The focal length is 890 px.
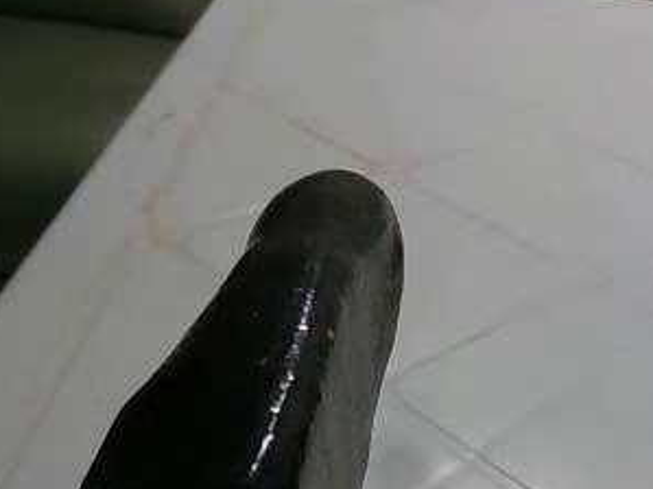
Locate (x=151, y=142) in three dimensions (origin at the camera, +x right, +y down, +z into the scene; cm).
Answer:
(-7.8, -4.7, 42.2)

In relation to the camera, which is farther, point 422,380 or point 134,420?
point 422,380

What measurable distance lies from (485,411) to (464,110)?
0.793 ft

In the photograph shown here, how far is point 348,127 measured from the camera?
0.455 meters

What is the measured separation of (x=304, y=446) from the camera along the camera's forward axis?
64 mm

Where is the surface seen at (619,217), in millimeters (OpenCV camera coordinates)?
(135, -12, 397)

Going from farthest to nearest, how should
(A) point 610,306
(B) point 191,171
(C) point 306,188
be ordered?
(B) point 191,171 > (A) point 610,306 > (C) point 306,188

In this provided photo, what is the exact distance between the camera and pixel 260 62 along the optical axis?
1.712 ft

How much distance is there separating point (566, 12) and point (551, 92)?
12.74 inches

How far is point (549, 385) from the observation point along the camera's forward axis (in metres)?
0.297

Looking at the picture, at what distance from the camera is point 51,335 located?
304 millimetres

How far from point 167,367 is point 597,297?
0.960 feet

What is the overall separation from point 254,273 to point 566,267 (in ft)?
0.977

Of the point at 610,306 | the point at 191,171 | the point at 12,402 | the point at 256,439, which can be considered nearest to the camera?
the point at 256,439

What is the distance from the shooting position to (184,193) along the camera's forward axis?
38.6 cm

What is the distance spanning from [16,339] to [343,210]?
0.768ft

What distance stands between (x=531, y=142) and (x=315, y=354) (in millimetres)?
410

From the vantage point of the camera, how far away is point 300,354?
6.8cm

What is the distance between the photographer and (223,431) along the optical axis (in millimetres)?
64

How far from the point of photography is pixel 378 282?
8.6cm

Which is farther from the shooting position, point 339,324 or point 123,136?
point 123,136

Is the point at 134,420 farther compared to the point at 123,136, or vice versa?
the point at 123,136

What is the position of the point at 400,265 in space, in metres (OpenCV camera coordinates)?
(0.009, 0.002, 0.103)
